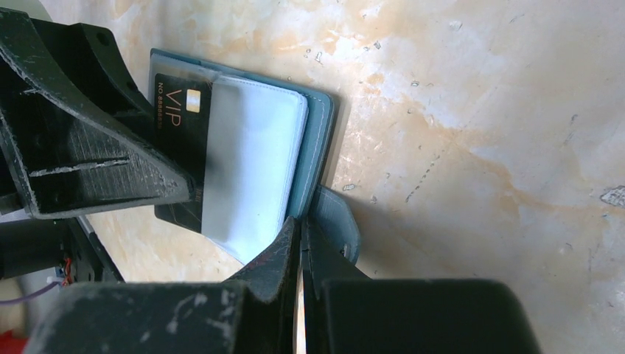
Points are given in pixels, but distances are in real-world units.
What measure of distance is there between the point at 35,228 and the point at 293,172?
1.247 feet

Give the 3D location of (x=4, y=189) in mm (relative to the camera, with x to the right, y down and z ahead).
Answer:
(-154, 5, 157)

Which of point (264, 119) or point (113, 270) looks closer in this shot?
point (264, 119)

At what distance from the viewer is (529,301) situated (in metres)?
0.100

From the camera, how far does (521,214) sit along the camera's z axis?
99mm

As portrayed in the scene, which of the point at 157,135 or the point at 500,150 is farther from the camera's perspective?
the point at 157,135

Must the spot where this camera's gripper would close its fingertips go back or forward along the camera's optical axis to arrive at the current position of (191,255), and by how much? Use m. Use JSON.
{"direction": "forward", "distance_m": 0.077}

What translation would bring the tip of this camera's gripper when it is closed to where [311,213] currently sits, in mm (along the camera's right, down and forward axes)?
(3, -4, 1)

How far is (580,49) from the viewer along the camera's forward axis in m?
0.087

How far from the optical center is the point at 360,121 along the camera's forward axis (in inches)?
5.15

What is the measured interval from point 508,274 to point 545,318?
0.62 inches

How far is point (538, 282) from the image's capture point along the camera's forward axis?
9.8cm

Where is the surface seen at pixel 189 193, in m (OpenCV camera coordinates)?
(-0.061, 0.007, 0.158)

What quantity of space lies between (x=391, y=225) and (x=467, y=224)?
2.8 centimetres

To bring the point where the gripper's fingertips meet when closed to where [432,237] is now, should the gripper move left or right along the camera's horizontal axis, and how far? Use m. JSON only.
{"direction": "right", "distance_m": 0.048}

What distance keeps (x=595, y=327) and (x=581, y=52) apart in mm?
78

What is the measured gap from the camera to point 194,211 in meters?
0.183

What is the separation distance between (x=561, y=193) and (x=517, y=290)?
3.4 cm

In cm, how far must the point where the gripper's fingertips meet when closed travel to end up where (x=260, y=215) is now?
2.3

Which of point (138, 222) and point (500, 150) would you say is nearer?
point (500, 150)

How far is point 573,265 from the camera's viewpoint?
0.304ft

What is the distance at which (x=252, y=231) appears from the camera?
161 mm

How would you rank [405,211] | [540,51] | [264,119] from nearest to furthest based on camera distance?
[540,51] → [405,211] → [264,119]

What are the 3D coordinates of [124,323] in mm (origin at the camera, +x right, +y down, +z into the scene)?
(-18, 14, 31)

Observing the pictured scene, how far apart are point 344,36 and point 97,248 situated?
0.353 metres

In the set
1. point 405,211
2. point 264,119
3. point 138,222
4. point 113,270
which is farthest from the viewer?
point 113,270

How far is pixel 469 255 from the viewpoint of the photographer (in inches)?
4.34
